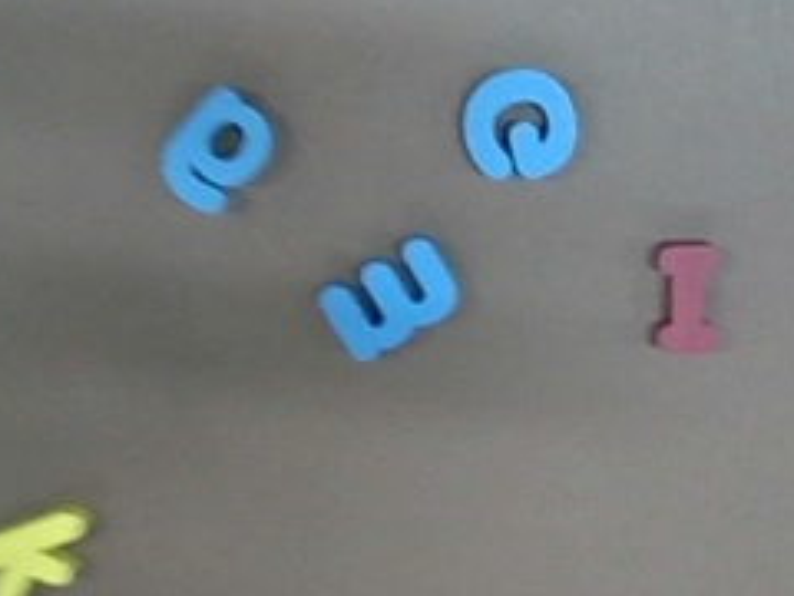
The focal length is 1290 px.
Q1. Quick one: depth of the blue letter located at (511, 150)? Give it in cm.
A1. Its depth is about 36.4 cm.

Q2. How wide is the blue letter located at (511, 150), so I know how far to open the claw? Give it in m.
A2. It measures about 0.031 m.

